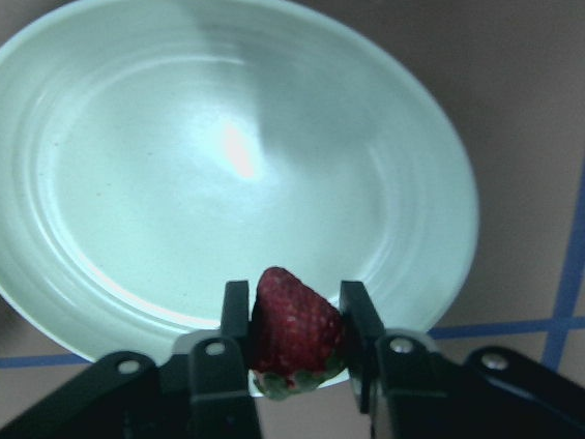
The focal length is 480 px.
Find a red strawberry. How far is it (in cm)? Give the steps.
Location: (296, 330)
Opposite edges: (297, 279), (297, 392)
Size in the image = 392 − 279 = 113 px
Physical size ≈ 3.2 cm
Depth = focal length × physical size / size in the image = 480 × 3.2 / 113 = 13.6 cm
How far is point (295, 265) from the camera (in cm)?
21.7
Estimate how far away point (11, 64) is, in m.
0.152
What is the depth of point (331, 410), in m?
0.295
